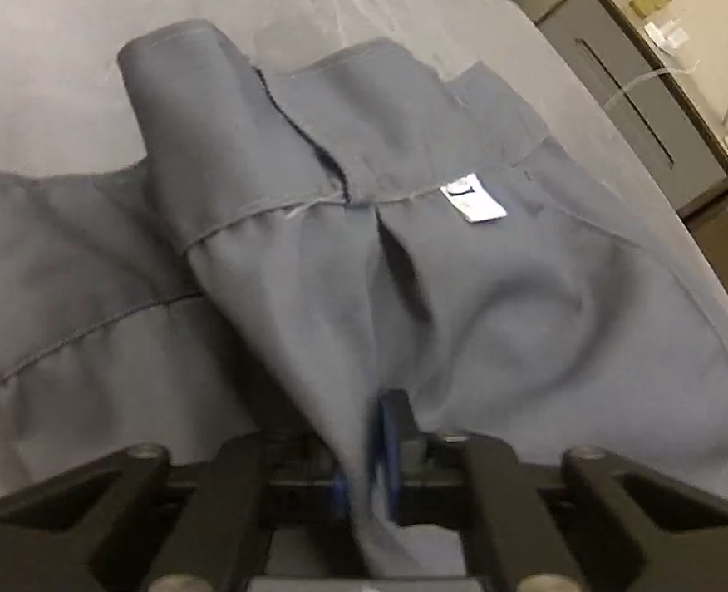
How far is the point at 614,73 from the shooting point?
1.453 meters

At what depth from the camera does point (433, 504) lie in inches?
3.73

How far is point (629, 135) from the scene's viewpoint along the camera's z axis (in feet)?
4.862

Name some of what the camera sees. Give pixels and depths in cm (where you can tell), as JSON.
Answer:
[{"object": "grey-blue garment", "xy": [489, 300]}, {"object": "low cabinet", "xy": [655, 101], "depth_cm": 141.4}, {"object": "white label", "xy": [472, 200]}]

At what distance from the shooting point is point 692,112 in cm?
136.6

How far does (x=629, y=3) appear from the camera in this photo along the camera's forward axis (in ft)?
5.131

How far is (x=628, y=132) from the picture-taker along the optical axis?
1.480 meters

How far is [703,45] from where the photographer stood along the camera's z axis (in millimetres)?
1559

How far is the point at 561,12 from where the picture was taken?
147.7 cm
